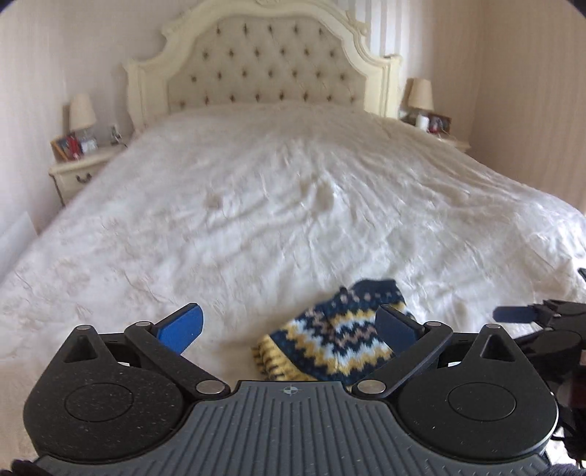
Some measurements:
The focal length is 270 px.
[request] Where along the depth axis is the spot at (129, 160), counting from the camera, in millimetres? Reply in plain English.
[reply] The distance from the camera to the spot at (129, 160) is 911 mm.
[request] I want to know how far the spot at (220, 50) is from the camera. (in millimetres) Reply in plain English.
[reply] From the viewpoint of this photo, the spot at (220, 50) is 1303 mm away.
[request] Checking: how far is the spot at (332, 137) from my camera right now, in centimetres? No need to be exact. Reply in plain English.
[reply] The estimated depth of the spot at (332, 137) from the camera is 119 cm.
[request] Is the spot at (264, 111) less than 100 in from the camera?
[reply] Yes.
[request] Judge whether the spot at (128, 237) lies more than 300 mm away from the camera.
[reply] Yes.
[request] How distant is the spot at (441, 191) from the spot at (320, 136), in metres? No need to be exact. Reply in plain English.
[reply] The spot at (320, 136) and the spot at (441, 191) are 0.65 m apart.
